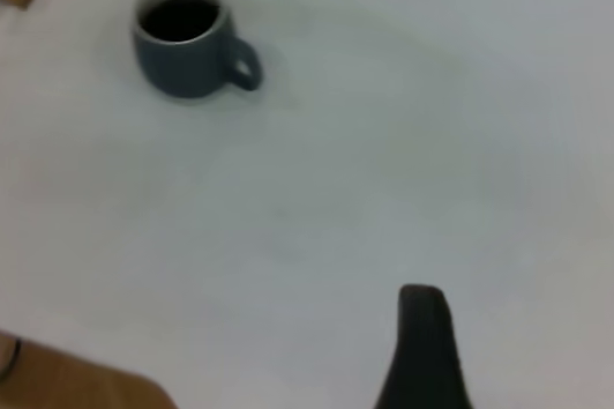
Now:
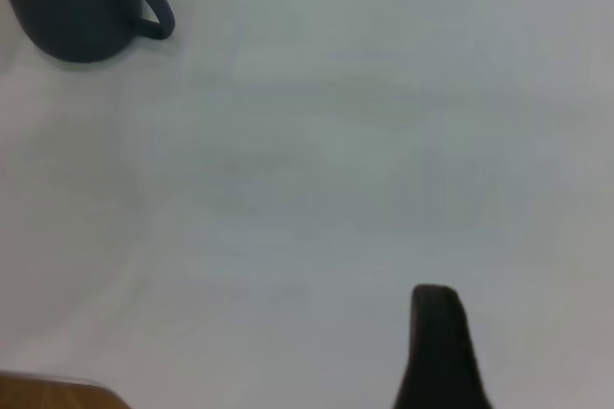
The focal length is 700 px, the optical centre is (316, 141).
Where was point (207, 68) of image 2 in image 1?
[283, 122]
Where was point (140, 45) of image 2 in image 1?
[230, 89]
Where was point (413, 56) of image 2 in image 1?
[463, 144]
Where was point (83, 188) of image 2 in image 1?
[165, 210]
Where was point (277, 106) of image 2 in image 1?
[337, 168]
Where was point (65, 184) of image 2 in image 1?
[151, 203]
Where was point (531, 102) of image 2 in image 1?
[557, 207]
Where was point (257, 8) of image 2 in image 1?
[336, 74]
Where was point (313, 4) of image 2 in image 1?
[384, 79]
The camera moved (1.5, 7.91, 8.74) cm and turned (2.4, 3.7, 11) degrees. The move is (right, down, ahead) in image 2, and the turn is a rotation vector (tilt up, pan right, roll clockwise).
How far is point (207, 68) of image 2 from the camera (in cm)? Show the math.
Same point in image 1: (283, 122)
Lens distortion: small
Corrected for the turn = (283, 122) rotated by (-2.4, -3.7, -11) degrees = (238, 162)
Parallax in y = 162 - 68 = 94 px
Pixels from centre = 162 - 141 = 21 px
Depth = (focal length × move down - pixels from centre × move ahead) / parallax = (700 × 7.91 - 21 × 8.74) / 94 = (5537 - 183.54) / 94 = 5353.46 / 94 = 57.0 cm
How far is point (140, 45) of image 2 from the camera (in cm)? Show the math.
Same point in image 1: (230, 89)
Lens distortion: small
Corrected for the turn = (230, 89) rotated by (-2.4, -3.7, -11) degrees = (179, 140)
Parallax in y = 140 - 45 = 95 px
Pixels from centre = 140 - 141 = -1 px
Depth = (focal length × move down - pixels from centre × move ahead) / parallax = (700 × 7.91 - (-1) × 8.74) / 95 = (5537 - (-8.74)) / 95 = 5545.74 / 95 = 58.4 cm
